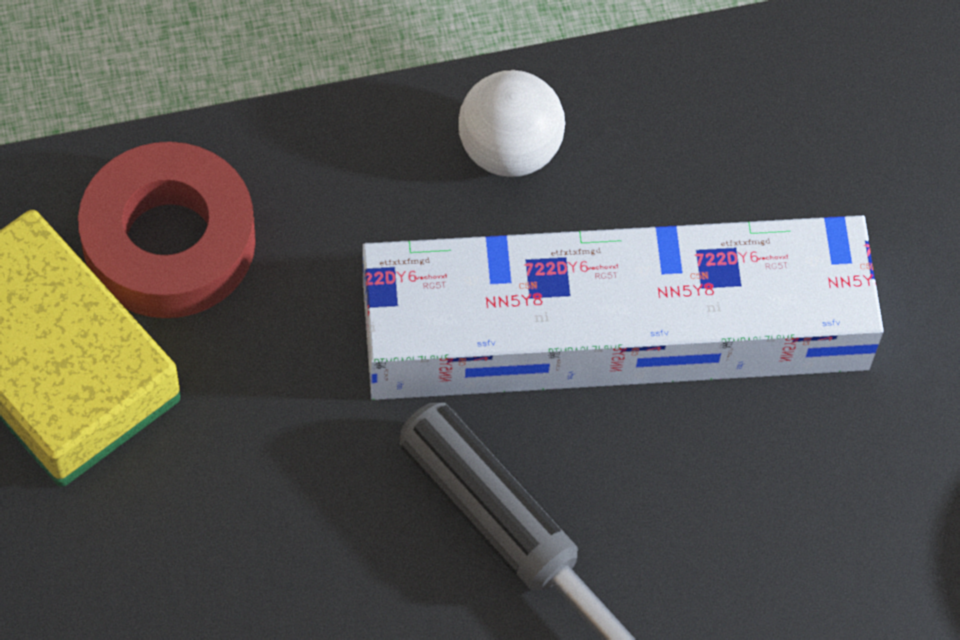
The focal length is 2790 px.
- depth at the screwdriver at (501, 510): 0.976 meters
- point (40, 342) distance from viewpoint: 0.994 meters
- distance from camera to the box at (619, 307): 1.003 meters
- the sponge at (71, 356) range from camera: 0.992 meters
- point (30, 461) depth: 1.004 meters
